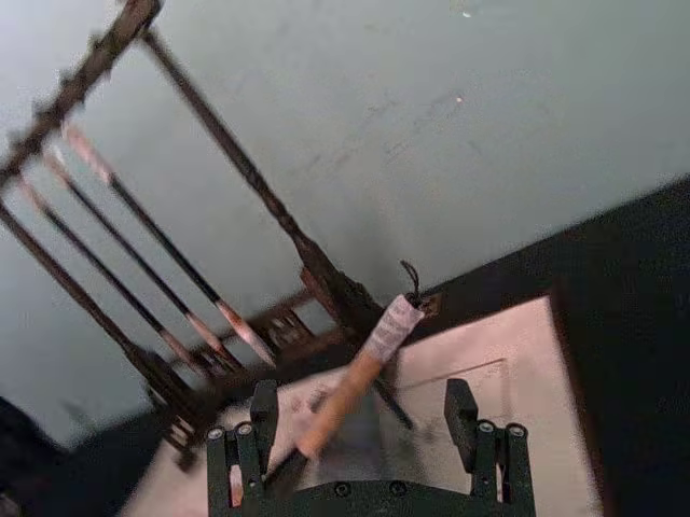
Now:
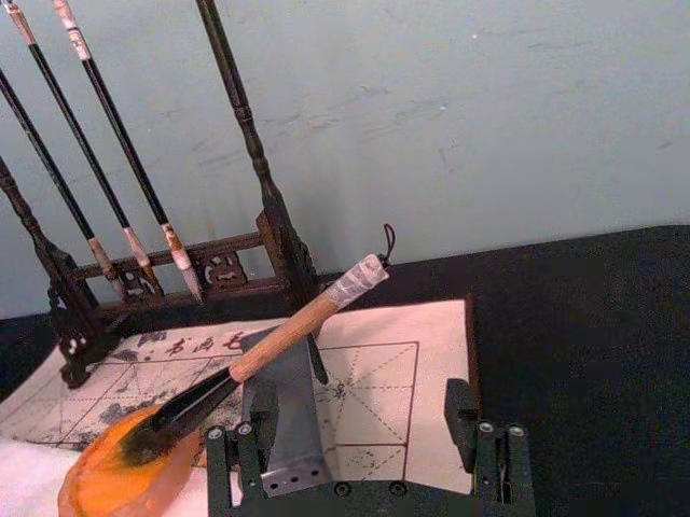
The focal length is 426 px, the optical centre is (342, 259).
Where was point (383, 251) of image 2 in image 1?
[446, 263]
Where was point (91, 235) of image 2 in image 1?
[164, 331]
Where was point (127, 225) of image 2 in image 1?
[190, 314]
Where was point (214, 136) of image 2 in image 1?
[248, 202]
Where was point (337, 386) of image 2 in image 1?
[426, 429]
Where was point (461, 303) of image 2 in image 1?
[545, 300]
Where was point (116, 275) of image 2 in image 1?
[196, 361]
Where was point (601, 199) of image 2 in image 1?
[681, 133]
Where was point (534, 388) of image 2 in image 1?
[655, 388]
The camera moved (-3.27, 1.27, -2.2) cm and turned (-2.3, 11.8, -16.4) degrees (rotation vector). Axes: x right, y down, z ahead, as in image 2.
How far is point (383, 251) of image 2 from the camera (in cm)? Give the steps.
In image 1: (446, 263)
Lens distortion: small
With the camera's turn undone = (446, 263) rotated by (2.3, -11.8, 16.4) degrees = (355, 262)
Shift in x = 355 − 383 = -28 px
Pixels from centre = 355 − 342 = 13 px
Depth = (focal length × move right − pixels from centre × move ahead) / shift = (426 × (-3.27) − 13 × (-2.2)) / (-28) = (-1393.02 − (-28.6)) / (-28) = -1364.42 / (-28) = 48.7 cm
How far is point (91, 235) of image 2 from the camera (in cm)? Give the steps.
In image 1: (164, 331)
Lens distortion: small
With the camera's turn undone = (164, 331) rotated by (2.3, -11.8, 16.4) degrees = (39, 249)
Shift in x = 39 − 91 = -52 px
Pixels from centre = 39 − 342 = -303 px
Depth = (focal length × move right − pixels from centre × move ahead) / shift = (426 × (-3.27) − (-303) × (-2.2)) / (-52) = (-1393.02 − 666.6) / (-52) = -2059.62 / (-52) = 39.6 cm
